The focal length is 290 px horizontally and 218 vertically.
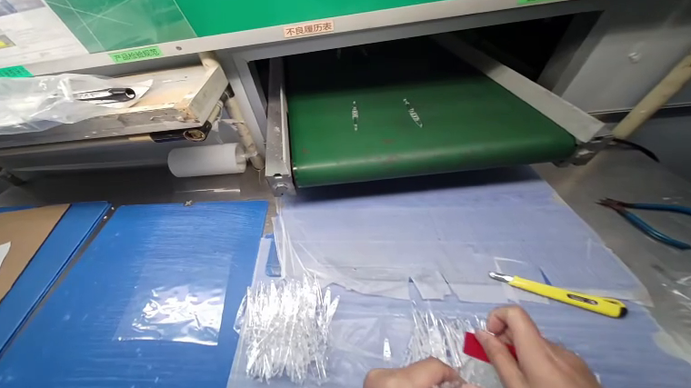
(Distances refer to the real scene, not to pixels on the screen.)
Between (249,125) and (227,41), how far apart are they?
0.227 meters

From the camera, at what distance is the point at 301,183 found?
0.481 metres

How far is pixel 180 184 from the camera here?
2.093 ft

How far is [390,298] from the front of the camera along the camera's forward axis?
1.499 feet

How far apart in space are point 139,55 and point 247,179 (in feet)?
1.214

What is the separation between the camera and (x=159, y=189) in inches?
24.70

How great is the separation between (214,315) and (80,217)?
470mm

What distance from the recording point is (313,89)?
0.646m

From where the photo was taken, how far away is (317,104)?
59.3 cm

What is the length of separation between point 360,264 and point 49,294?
561 mm

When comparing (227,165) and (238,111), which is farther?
(227,165)

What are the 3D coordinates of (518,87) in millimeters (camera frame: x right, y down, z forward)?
(302, -257, 565)

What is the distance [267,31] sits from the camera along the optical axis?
1.168 ft

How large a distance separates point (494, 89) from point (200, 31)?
0.612 meters

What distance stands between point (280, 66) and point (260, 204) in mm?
531

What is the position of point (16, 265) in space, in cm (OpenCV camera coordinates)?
(-66.2, 19.8, 47.8)

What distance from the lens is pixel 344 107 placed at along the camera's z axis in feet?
1.896

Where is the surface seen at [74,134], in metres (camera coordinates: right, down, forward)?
(-0.391, -0.112, 0.333)

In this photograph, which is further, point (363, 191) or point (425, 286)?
point (363, 191)

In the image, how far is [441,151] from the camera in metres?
0.494

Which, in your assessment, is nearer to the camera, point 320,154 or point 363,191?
point 320,154
